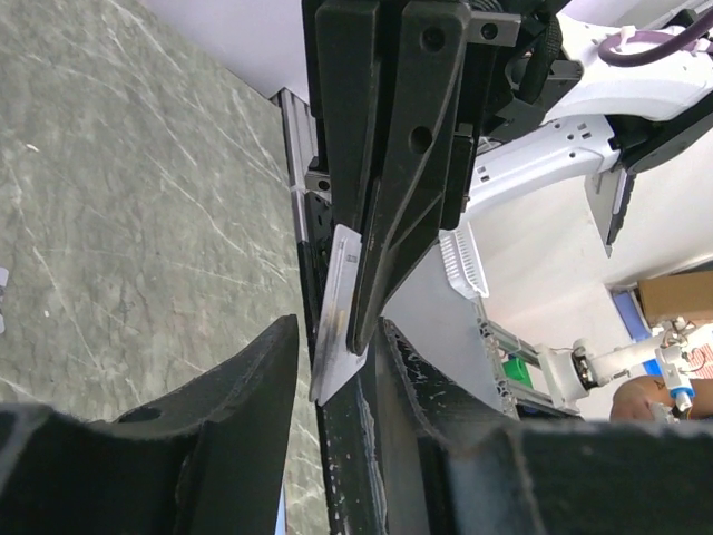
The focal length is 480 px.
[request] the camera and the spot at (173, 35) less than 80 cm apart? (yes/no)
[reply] Yes.
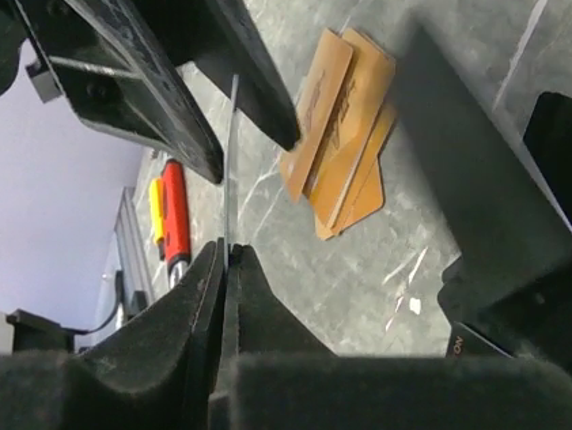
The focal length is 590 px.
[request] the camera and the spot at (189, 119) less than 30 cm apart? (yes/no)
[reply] Yes.
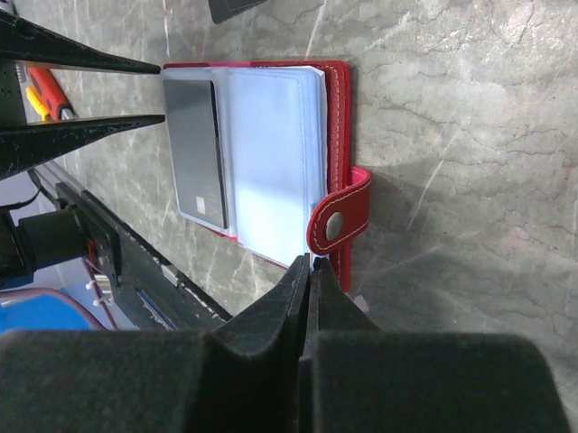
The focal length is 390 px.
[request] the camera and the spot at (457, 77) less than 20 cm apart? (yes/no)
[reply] Yes.
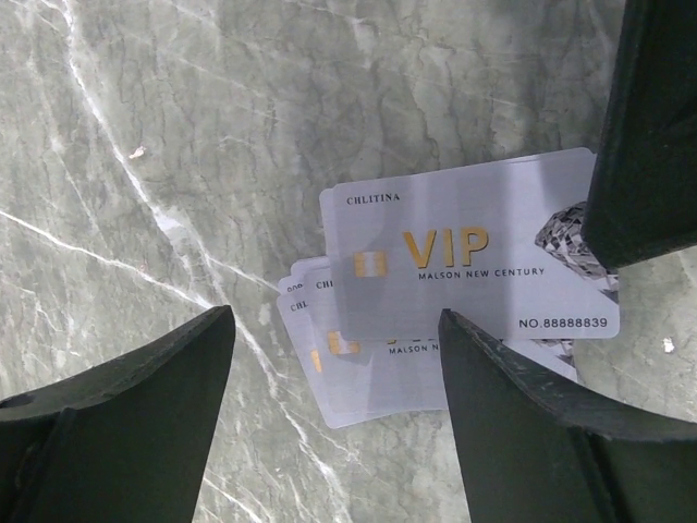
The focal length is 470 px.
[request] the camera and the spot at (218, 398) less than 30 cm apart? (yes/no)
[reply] Yes.
